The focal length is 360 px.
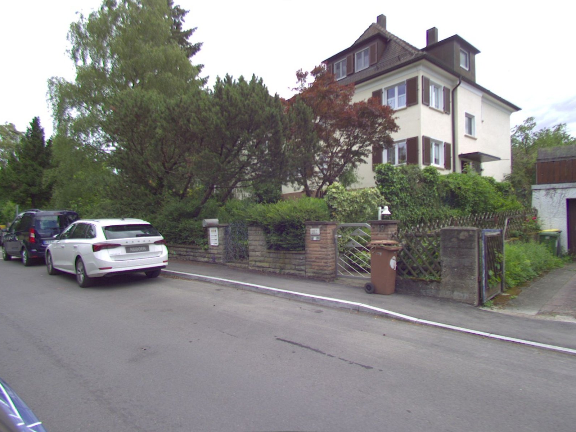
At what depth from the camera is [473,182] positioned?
13209 mm

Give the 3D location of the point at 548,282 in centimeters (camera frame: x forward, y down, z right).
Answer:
(795, 144, 578)

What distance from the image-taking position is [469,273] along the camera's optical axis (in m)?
5.84

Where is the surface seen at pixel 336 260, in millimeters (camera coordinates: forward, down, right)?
(7843, 940, 1064)

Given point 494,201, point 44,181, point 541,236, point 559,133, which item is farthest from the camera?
point 559,133

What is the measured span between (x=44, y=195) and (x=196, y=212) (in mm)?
18181

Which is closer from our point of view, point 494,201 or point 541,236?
point 541,236

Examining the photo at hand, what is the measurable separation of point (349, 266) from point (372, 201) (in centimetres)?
184

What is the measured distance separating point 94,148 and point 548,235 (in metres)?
22.3

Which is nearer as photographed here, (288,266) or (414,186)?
(288,266)

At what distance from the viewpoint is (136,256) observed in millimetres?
7757

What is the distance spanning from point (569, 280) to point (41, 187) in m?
27.5

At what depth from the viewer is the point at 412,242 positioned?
702 cm

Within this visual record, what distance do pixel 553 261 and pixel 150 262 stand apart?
10579mm

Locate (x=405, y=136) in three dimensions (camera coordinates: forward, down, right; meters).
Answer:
(17.27, -3.74, 5.69)

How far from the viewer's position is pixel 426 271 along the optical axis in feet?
22.0

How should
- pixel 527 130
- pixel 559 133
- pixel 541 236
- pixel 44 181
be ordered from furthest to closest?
pixel 559 133 > pixel 527 130 > pixel 44 181 > pixel 541 236

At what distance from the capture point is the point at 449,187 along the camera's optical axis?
1241 cm

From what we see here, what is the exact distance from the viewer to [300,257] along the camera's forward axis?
26.9 feet

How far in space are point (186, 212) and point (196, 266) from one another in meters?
2.03

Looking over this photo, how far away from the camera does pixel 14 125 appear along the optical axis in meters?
52.0

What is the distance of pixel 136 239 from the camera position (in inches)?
306

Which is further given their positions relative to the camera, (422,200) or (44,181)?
(44,181)
